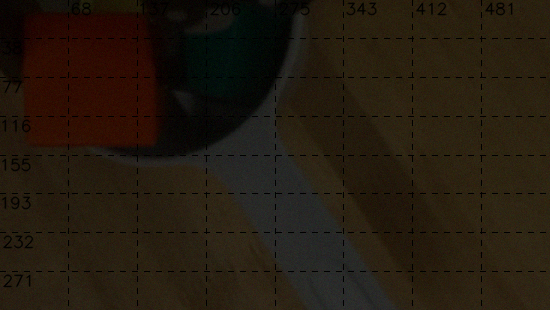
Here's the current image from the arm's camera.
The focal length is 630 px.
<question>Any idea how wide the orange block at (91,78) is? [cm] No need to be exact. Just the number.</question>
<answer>3</answer>
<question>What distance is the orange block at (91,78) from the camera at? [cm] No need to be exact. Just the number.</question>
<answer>15</answer>
